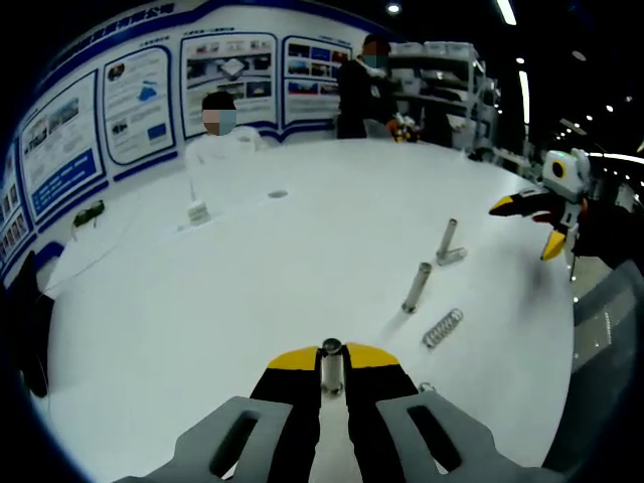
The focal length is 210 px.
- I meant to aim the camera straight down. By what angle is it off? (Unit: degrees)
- 55 deg.
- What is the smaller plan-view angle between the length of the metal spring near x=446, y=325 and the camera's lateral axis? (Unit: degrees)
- 29 deg.
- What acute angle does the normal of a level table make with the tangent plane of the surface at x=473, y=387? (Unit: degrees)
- 90 deg.
